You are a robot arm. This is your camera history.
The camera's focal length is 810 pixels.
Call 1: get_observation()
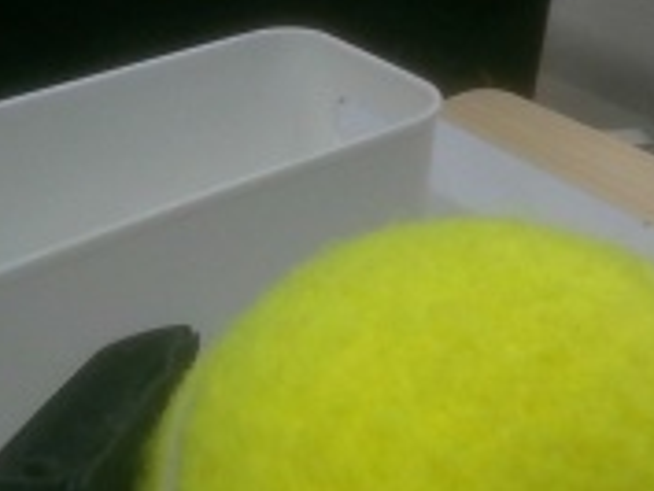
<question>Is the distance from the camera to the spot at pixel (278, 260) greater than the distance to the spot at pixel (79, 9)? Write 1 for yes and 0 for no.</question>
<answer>0</answer>
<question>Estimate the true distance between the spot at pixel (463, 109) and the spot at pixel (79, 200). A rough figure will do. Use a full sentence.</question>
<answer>The segment joining the spot at pixel (463, 109) and the spot at pixel (79, 200) has a length of 30 centimetres.</answer>
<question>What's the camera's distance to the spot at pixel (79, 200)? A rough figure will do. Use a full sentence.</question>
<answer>Looking through the camera, the spot at pixel (79, 200) is about 30 centimetres away.</answer>
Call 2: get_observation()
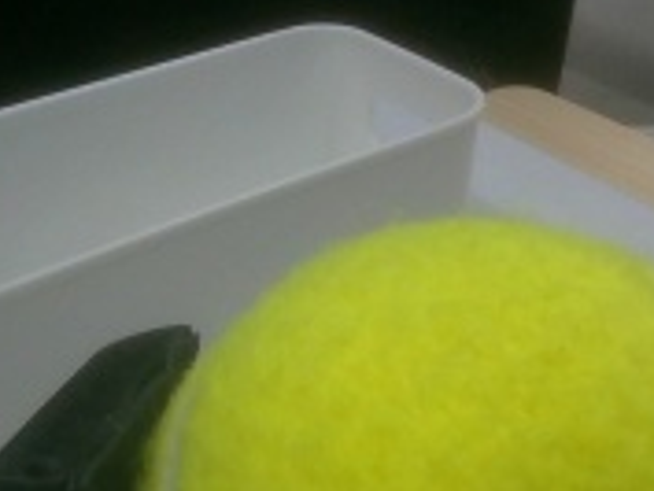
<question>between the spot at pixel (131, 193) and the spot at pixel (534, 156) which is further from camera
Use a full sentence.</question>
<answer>In this photo, of the spot at pixel (131, 193) and the spot at pixel (534, 156), the more distant one is the spot at pixel (534, 156).</answer>
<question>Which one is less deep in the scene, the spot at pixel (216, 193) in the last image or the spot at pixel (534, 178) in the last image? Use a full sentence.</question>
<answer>Looking at the spot at pixel (216, 193) in the last image and the spot at pixel (534, 178) in the last image, the camera sits closer to the spot at pixel (216, 193) in the last image.</answer>
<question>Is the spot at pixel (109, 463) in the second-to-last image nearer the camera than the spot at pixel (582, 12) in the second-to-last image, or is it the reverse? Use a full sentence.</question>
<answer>Comparing how far the spot at pixel (109, 463) in the second-to-last image and the spot at pixel (582, 12) in the second-to-last image are from the camera, the nearer is the spot at pixel (109, 463) in the second-to-last image.</answer>
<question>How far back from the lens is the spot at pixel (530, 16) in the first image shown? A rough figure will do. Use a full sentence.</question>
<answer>The estimated depth of the spot at pixel (530, 16) in the first image shown from the camera is 129 centimetres.</answer>
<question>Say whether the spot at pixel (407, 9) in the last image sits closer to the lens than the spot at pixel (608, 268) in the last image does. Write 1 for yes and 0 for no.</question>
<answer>0</answer>
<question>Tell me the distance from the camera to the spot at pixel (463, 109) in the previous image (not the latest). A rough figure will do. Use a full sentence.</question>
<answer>The spot at pixel (463, 109) in the previous image (not the latest) is at a depth of 53 centimetres.</answer>
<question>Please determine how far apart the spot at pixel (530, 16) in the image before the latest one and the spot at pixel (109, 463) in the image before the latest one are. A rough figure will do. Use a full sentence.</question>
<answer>Going straight from the spot at pixel (530, 16) in the image before the latest one to the spot at pixel (109, 463) in the image before the latest one covers 133 centimetres.</answer>
